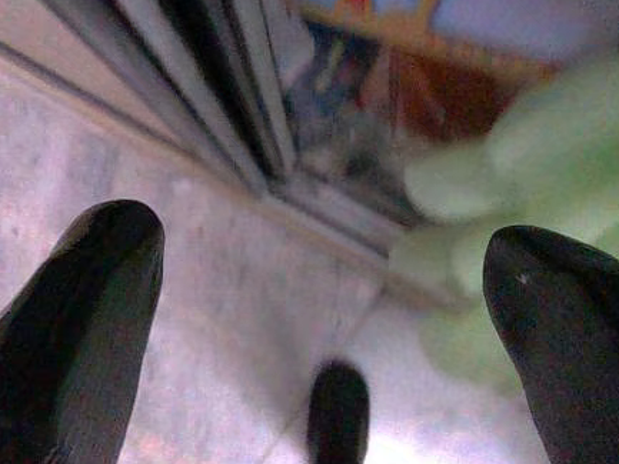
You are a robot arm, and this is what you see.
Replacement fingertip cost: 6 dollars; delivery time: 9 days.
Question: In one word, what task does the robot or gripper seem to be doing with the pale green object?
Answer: Grasping

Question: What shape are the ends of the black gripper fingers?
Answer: Rounded

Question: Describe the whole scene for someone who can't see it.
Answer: A blurry, tilted view looks past dark gripper fingers toward a pale surface with faint seams. Grey and black parallel rails run across the upper part, with a colourful, indistinct area beyond them. A pale green object with rounded, finger-like lobes fills much of the right side.

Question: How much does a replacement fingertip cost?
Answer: A replacement fingertip costs 6 dollars.

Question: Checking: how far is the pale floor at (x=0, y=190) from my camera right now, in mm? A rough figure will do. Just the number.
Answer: 738

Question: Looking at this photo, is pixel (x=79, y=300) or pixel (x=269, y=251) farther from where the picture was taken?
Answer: pixel (x=269, y=251)

